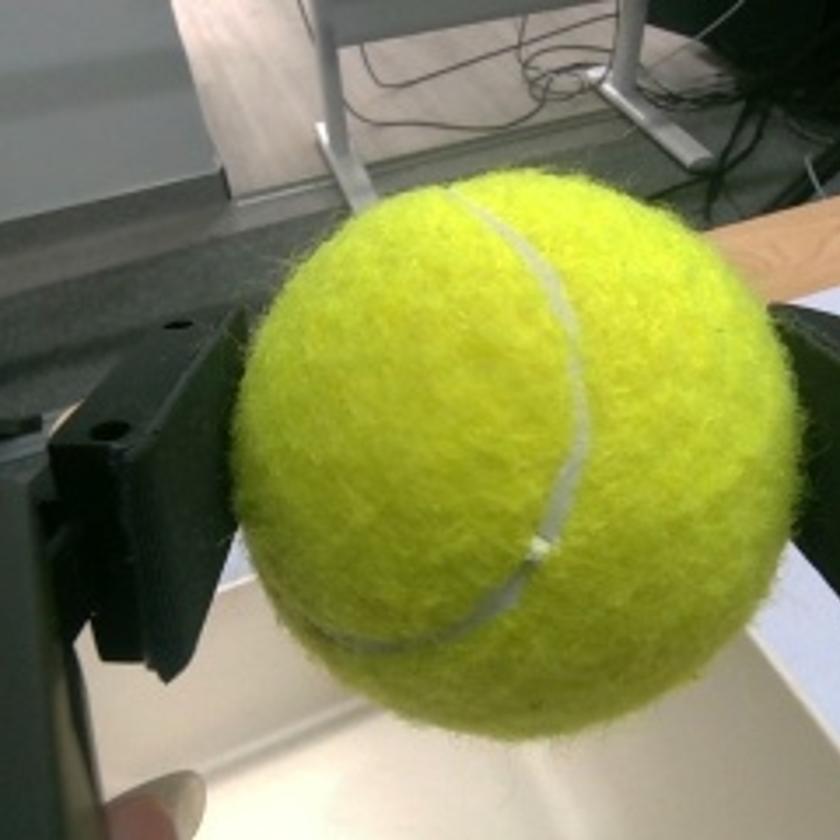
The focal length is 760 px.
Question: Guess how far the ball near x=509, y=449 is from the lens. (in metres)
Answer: 0.077 metres

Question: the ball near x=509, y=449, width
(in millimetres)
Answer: 69 millimetres

